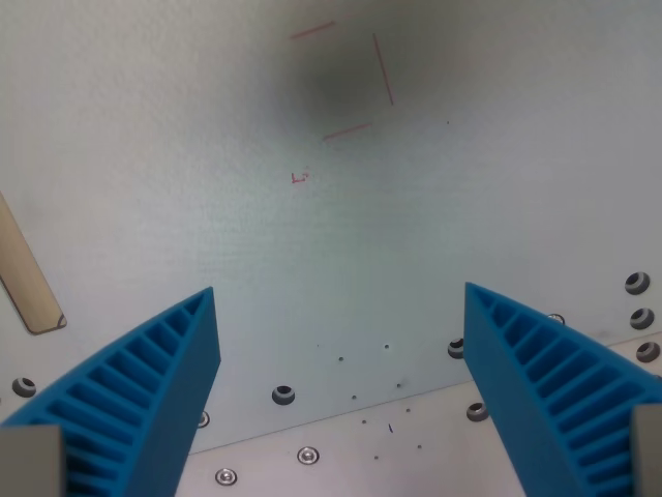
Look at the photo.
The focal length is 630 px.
**What's the camera depth reading for the spot at pixel (497, 84) in meters?**
0.320 m.

**the depth at the light wooden strip at (26, 274) in meters?**
0.357 m.

**Estimate the distance between the camera and the spot at pixel (125, 252). (Unit: meters)**
0.354 m.

**Guess how far the spot at pixel (518, 192) is from the lens. (Unit: meters)**
0.344 m.

**what depth is the spot at pixel (545, 110) at
(Unit: meters)**
0.326 m.

**What is the depth value of the spot at pixel (606, 50) in meters?**
0.315 m.

**Looking at this photo, what's the depth of the spot at pixel (473, 218) in meters?**
0.350 m.

**What's the depth of the spot at pixel (92, 109) in this frame in meters?**
0.321 m.

